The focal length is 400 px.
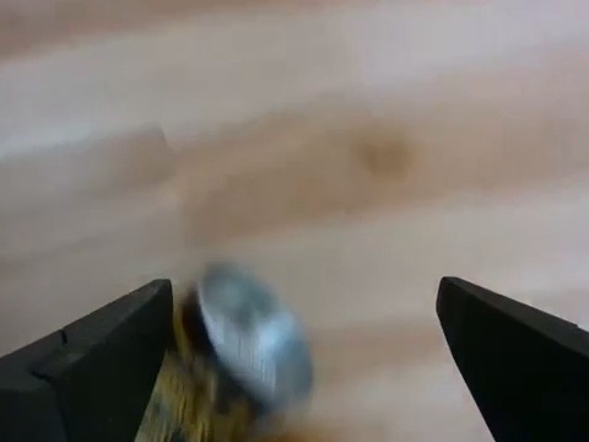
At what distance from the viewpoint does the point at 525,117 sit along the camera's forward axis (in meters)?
0.125

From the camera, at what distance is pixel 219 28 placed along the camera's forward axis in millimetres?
110

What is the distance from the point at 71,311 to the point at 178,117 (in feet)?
0.272

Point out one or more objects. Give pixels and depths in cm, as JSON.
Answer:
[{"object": "small silver-lidded yellow jar", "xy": [243, 350], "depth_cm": 13.4}]

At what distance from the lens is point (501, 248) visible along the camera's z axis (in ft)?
0.462

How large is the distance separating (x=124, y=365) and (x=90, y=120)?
0.253 feet

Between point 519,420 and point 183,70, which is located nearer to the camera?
point 519,420

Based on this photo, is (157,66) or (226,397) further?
(226,397)

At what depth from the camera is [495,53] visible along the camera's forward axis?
117mm

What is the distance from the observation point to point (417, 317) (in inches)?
5.87

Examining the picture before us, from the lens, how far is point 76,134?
0.388 feet

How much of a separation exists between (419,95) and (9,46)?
120 millimetres

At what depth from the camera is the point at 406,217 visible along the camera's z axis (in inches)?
5.30

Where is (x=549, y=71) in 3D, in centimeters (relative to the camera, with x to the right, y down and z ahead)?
(7.4, -4.4, 12.0)

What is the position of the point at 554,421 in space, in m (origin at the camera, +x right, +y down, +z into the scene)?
(0.046, 0.035, 0.072)

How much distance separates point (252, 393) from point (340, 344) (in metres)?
0.038

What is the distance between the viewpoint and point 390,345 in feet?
0.503

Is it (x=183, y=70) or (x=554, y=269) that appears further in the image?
(x=554, y=269)
